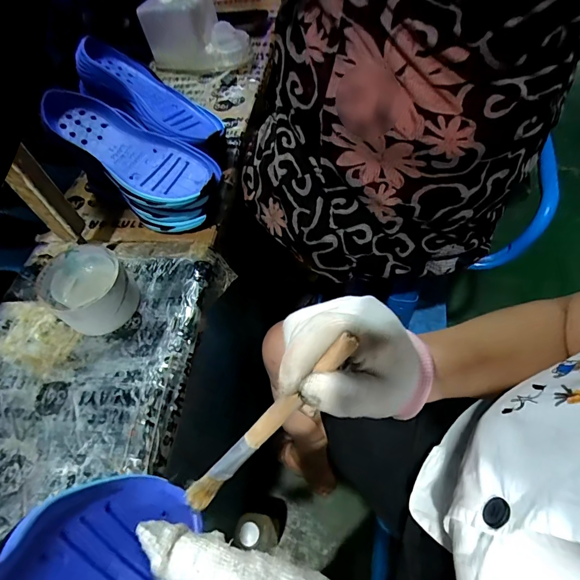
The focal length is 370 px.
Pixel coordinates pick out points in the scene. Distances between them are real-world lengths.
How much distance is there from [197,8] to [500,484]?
0.691m

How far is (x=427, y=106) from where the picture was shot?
0.365m

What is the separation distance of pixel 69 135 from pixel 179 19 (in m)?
0.302

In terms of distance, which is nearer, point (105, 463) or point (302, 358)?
point (302, 358)

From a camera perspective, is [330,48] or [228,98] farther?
[228,98]

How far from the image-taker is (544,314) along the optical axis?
1.051ft

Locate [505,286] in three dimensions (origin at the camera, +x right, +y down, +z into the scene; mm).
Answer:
(744, -13, 1269)

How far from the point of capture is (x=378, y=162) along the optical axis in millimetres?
429

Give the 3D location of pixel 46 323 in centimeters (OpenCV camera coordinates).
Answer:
(-26.3, 3.6, 39.8)

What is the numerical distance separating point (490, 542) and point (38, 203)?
451 millimetres

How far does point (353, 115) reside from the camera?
1.327 ft

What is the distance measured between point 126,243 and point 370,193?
31.4cm

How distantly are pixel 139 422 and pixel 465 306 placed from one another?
3.527 ft

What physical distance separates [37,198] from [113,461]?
0.837 feet

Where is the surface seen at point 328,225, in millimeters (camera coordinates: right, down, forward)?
(54, -91, 515)

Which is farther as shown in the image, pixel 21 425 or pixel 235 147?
pixel 235 147

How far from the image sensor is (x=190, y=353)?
1.237 ft

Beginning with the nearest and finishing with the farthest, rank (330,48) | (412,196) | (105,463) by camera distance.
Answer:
(105,463), (330,48), (412,196)

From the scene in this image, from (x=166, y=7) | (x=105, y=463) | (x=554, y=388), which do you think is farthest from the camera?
(x=166, y=7)

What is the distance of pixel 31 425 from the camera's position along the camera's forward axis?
13.41 inches

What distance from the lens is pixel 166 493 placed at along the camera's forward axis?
235 millimetres

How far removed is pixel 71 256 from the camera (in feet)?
1.264

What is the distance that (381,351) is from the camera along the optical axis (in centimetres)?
20.4
